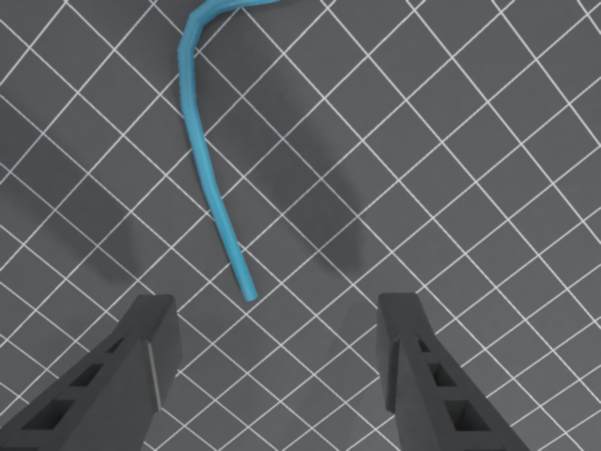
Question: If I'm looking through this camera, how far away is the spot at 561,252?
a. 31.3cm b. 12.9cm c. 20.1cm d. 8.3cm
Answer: b. 12.9cm

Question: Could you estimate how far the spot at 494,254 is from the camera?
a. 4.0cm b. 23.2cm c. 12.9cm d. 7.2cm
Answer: c. 12.9cm

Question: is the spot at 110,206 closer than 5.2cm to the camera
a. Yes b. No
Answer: b. No

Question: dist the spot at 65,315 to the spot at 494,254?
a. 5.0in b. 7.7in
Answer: a. 5.0in

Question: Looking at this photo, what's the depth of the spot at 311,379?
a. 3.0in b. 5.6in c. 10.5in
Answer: b. 5.6in

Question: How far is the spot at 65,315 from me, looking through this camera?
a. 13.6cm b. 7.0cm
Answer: a. 13.6cm

